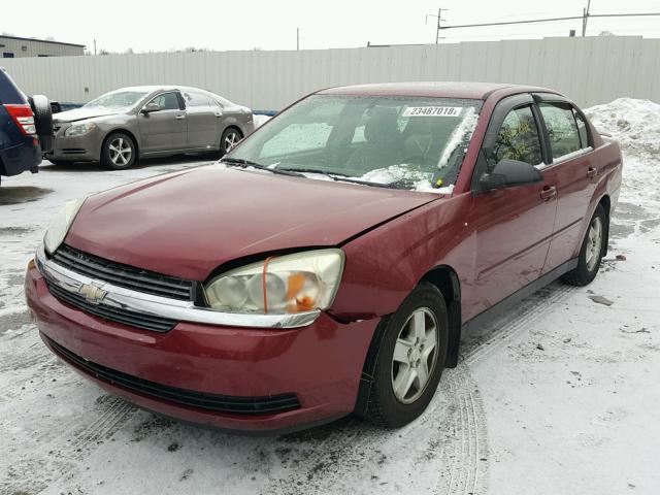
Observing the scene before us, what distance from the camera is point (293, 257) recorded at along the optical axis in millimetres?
2248

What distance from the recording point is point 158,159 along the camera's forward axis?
12359 millimetres

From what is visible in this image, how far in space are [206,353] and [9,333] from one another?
214 centimetres

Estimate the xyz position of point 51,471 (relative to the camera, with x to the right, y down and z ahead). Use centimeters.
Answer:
(-109, 88, 240)

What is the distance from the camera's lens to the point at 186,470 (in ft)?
7.97

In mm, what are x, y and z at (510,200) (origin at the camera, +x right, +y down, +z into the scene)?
(978, -254, 3312)

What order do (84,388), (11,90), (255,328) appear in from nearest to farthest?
(255,328) → (84,388) → (11,90)

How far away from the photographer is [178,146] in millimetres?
11453

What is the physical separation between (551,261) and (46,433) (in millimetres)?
3124

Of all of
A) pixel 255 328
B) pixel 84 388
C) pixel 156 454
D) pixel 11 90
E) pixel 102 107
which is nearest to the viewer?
pixel 255 328

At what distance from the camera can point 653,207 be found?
8.16m

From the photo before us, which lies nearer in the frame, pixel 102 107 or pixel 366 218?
pixel 366 218

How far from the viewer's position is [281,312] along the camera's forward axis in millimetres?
2166

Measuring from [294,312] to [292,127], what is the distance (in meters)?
1.98

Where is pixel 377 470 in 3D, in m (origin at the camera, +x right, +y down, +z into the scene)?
(0.19, 0.89, 2.46)

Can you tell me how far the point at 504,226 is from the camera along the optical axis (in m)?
3.28

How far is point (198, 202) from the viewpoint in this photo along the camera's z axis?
9.17ft

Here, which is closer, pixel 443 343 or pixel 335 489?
pixel 335 489

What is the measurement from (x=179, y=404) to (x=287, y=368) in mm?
448

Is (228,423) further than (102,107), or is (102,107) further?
(102,107)

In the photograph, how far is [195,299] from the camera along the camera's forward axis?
2.20m

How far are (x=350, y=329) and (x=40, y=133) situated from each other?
6961mm

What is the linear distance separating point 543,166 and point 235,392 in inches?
100
